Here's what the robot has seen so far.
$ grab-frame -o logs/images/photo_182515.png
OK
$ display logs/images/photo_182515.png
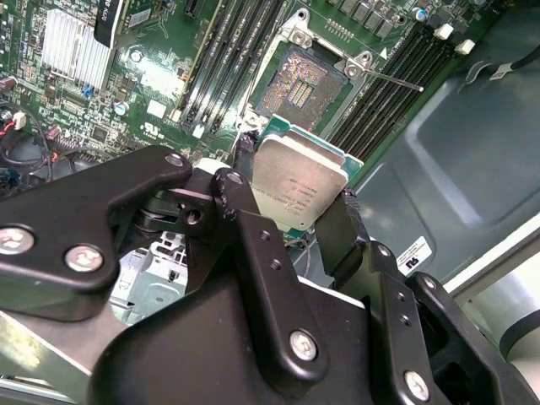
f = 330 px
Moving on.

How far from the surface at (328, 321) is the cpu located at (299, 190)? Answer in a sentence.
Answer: The distance from the cpu located at (299, 190) to the surface at (328, 321) is 7.5 cm.
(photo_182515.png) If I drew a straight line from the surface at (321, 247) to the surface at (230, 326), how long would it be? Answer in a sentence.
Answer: The straight-line distance between the surface at (321, 247) and the surface at (230, 326) is 8.9 cm.
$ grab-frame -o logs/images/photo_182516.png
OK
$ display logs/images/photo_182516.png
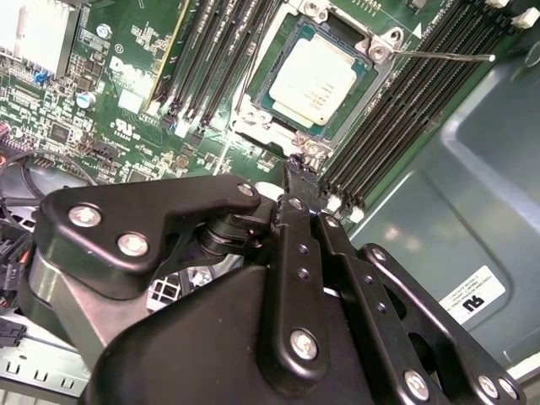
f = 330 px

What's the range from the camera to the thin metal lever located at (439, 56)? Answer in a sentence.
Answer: The depth of the thin metal lever located at (439, 56) is 15.8 cm.
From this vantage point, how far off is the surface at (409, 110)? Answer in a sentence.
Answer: Along the camera's viewing axis, the surface at (409, 110) is 21.5 cm out.
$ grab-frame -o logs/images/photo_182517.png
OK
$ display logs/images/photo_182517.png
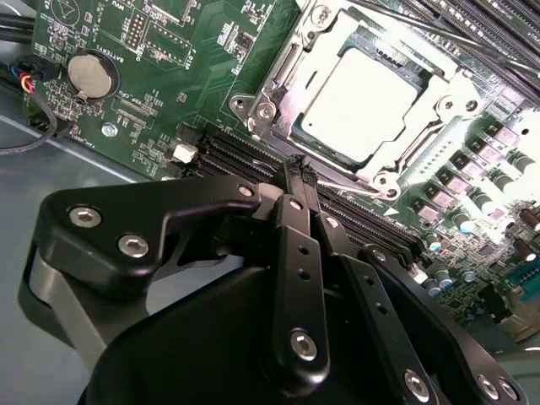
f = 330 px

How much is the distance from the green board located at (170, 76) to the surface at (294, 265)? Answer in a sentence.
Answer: Measured point to point, the green board located at (170, 76) and the surface at (294, 265) are 11.6 cm apart.
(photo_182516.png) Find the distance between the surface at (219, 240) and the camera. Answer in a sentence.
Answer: Along the camera's viewing axis, the surface at (219, 240) is 11.1 cm out.
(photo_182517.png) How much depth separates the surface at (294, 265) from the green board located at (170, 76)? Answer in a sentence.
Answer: The front-to-back separation from the surface at (294, 265) back to the green board located at (170, 76) is 7.1 cm.
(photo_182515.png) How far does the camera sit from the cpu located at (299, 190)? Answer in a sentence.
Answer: Seen from the camera, the cpu located at (299, 190) lies at a depth of 14.9 cm.
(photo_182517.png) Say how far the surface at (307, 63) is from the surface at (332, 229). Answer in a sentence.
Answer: From the surface at (307, 63) to the surface at (332, 229) it is 7.3 cm.
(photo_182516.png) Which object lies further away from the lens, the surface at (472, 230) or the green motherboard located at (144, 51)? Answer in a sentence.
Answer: Between the green motherboard located at (144, 51) and the surface at (472, 230), the one that lies farther from the camera is the green motherboard located at (144, 51).
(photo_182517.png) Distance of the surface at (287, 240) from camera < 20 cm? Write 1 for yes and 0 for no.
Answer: 1
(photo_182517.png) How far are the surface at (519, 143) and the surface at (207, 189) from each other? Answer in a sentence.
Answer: Taking depth into account, the surface at (519, 143) and the surface at (207, 189) are 15.7 cm apart.
